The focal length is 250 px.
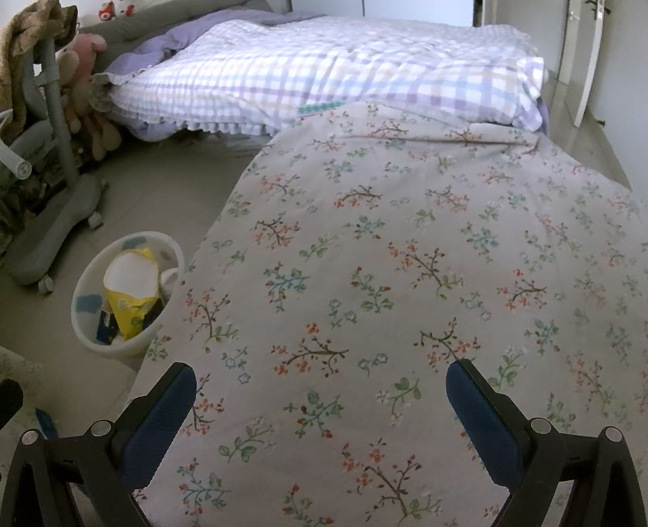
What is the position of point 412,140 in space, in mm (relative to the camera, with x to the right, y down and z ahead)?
(131, -194, 365)

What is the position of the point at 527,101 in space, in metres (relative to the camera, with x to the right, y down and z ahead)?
(0.304, -0.252, 0.270)

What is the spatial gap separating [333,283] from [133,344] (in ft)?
0.76

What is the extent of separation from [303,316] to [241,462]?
0.13 m

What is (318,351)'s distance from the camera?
0.21 meters

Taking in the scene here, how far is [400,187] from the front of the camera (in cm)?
32.8

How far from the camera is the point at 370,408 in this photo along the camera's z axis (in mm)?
179

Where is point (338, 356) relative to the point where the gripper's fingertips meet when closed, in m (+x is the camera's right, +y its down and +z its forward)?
(0.009, 0.031, 0.078)

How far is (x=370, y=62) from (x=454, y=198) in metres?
0.30

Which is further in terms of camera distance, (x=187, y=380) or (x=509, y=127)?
(x=509, y=127)

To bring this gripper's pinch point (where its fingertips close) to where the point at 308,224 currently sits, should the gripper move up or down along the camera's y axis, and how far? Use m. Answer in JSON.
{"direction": "up", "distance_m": 0.086}

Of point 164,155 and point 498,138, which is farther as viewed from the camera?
point 164,155

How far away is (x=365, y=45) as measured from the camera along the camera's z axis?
0.43 metres

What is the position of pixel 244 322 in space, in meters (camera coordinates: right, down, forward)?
(-0.071, 0.046, 0.232)

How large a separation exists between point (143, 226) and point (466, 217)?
3.221 ft

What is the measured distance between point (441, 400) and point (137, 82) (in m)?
1.25

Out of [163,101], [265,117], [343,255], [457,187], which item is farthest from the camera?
[163,101]

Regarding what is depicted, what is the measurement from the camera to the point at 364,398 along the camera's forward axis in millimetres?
184

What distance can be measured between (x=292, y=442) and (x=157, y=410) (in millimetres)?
128

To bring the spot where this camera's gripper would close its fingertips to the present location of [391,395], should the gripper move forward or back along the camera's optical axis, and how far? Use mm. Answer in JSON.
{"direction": "forward", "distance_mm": 54}

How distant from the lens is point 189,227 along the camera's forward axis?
796 mm

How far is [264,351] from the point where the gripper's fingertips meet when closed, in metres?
0.10

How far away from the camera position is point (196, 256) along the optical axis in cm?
29.0

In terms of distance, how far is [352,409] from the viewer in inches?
7.09

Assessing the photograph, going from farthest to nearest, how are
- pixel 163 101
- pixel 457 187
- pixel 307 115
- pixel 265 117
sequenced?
pixel 163 101, pixel 265 117, pixel 307 115, pixel 457 187

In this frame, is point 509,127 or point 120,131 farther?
point 120,131

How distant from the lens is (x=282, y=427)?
17.4 cm
